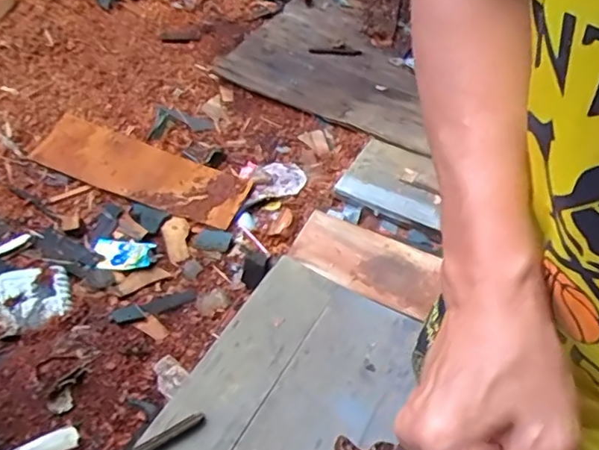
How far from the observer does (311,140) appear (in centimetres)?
178.0

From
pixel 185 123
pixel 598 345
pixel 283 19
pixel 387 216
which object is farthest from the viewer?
pixel 283 19

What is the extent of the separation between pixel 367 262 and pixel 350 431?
458mm

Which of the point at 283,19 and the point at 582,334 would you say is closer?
the point at 582,334

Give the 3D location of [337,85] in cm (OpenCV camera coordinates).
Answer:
(13.0, -47.5, 196.5)

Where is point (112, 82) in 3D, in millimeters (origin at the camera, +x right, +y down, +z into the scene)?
(-614, -467, 1884)

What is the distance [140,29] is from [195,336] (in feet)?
4.099

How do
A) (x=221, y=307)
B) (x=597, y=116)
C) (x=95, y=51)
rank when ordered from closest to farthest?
(x=597, y=116) < (x=221, y=307) < (x=95, y=51)

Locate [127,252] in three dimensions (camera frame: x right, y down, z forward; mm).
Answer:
(-441, 71, 1452)

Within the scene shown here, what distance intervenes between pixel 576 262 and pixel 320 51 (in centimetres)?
203.5

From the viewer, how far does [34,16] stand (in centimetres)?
202.1

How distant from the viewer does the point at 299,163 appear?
1732 mm

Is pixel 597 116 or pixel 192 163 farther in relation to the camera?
pixel 192 163

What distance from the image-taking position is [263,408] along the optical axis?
112.8 centimetres

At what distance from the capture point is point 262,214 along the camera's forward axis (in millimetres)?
1604

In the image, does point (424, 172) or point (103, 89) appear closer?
point (424, 172)

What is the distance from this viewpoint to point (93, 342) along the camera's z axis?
1.262m

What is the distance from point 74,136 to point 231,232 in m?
0.623

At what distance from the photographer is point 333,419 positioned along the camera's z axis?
1127mm

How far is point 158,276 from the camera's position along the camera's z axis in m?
1.433

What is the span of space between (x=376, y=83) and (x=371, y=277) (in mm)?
853

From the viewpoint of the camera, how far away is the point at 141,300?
1373 mm
